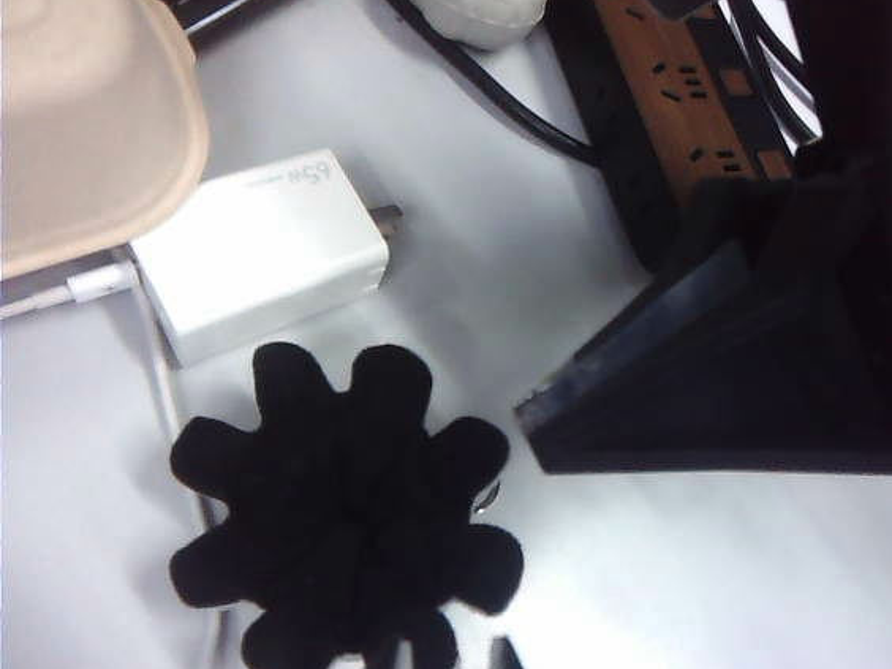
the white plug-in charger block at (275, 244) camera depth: 0.21 m.
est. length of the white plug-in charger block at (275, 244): 0.07 m.
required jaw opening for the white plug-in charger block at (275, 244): 0.05 m.
